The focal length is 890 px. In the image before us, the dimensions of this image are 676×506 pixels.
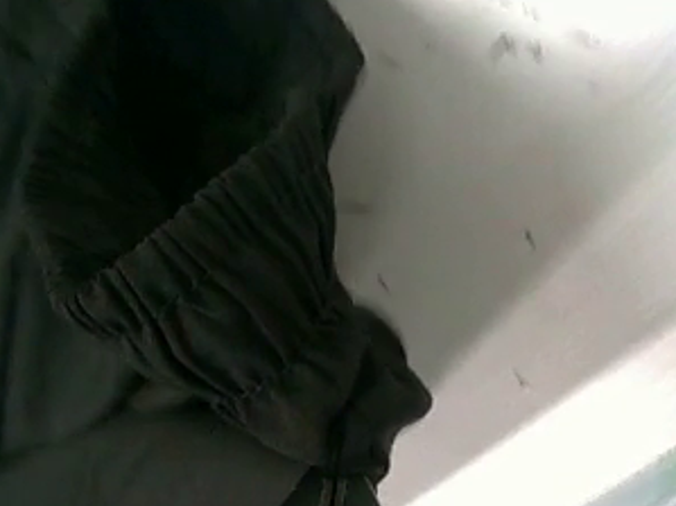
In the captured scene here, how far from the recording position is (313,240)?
203 mm

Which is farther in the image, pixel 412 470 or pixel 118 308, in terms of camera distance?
pixel 412 470

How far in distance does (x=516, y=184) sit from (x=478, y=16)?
4.8 centimetres

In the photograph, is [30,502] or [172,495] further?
[30,502]

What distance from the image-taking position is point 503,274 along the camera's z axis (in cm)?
27.4

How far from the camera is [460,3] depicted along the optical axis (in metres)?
0.248

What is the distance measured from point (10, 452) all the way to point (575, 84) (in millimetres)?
232

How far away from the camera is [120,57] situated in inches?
10.31

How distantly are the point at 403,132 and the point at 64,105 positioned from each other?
0.313ft

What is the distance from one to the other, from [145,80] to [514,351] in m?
0.139

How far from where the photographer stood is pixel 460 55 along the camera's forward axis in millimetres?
254

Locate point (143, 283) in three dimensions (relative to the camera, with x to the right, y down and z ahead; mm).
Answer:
(-42, 7, 195)

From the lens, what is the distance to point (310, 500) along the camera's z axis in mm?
118

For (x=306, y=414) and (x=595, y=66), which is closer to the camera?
(x=306, y=414)

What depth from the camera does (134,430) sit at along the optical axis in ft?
0.938

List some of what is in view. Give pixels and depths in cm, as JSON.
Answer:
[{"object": "elastic waistband", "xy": [240, 306], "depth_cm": 19.7}]

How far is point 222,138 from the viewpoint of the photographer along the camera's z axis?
0.848 feet

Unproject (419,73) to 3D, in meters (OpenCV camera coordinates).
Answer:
(0.023, -0.050, 0.260)
